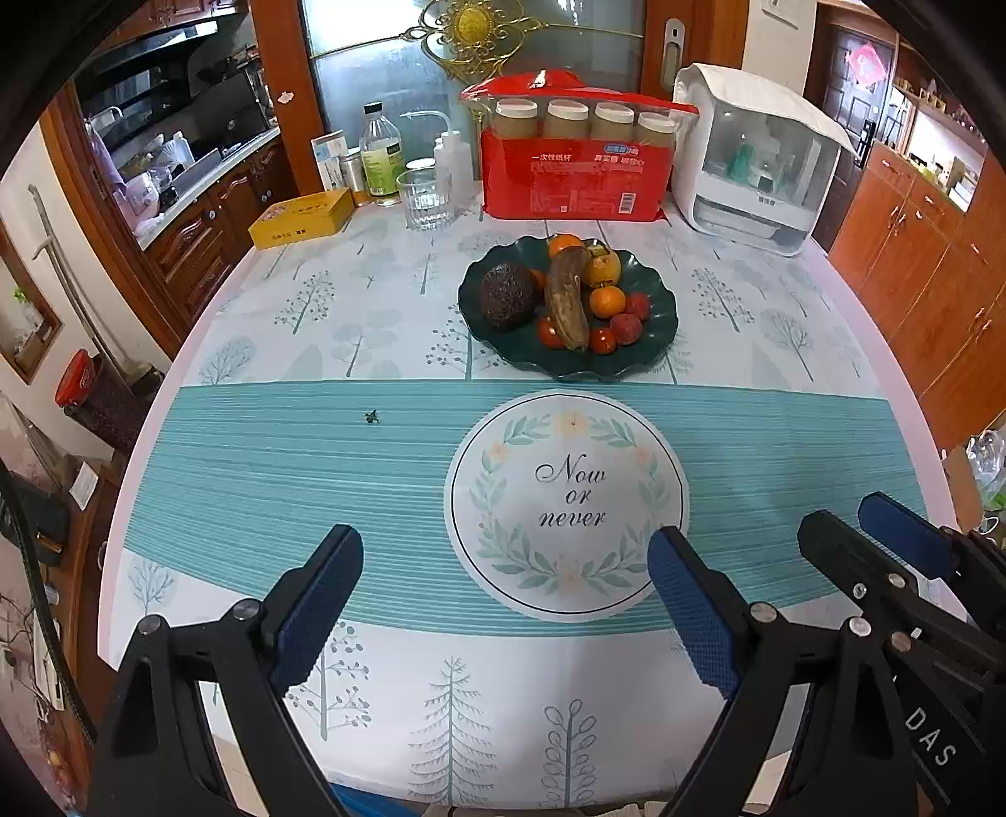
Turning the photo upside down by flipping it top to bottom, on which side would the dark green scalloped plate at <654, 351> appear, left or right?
right

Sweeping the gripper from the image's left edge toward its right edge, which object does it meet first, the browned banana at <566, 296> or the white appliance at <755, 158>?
the browned banana

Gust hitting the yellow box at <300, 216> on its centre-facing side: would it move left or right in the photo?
left

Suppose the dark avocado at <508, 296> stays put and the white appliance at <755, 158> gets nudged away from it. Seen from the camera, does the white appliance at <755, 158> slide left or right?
right

